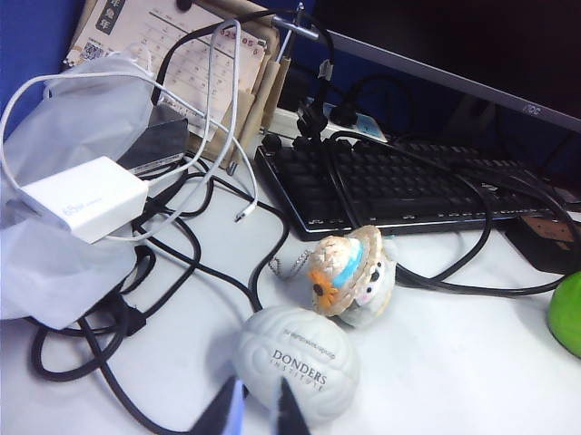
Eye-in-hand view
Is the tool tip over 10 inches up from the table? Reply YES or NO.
NO
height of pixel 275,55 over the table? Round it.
4 inches
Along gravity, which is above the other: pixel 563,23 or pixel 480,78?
pixel 563,23
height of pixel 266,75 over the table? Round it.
4 inches
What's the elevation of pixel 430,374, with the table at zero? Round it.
0 inches
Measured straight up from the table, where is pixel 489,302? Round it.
0 inches
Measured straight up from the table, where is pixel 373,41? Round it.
6 inches
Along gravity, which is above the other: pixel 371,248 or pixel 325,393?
pixel 371,248
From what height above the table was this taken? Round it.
9 inches
